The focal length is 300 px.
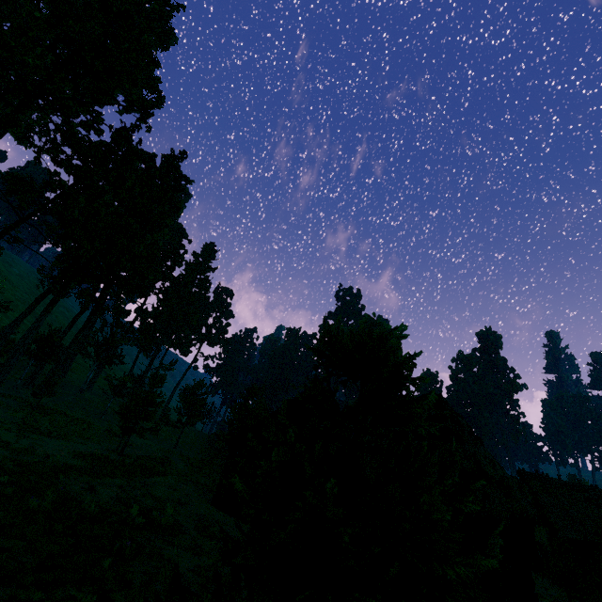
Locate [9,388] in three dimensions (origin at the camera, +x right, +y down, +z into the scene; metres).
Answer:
(-30.22, 9.13, 31.25)

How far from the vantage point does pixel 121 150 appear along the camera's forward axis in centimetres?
2764

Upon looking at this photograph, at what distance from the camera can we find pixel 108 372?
6500cm

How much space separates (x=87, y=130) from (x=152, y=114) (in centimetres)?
566

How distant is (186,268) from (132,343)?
16445 mm

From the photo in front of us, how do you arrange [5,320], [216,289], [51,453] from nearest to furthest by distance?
1. [51,453]
2. [5,320]
3. [216,289]

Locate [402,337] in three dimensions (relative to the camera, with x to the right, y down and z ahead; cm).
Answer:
(73, 26, 217)

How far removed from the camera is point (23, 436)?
1504cm

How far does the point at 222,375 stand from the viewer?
71.8m

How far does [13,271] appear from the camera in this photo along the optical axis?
72.8m

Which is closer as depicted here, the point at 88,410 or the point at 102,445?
the point at 102,445

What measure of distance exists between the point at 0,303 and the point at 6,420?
1985 cm

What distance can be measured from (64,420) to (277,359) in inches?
2152

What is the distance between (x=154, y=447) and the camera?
104 feet

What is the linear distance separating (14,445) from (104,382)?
5116 cm

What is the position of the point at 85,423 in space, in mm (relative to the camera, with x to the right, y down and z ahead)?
(-20933, 11903, 29188)

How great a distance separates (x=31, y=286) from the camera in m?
73.9

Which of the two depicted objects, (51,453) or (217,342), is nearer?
(51,453)

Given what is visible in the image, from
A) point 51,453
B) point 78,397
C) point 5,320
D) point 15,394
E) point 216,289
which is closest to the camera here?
point 51,453

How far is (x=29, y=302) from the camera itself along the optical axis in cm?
6456

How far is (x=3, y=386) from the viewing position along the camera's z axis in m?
31.3

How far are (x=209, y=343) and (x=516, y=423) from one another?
81.9 m

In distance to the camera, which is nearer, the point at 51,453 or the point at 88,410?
the point at 51,453
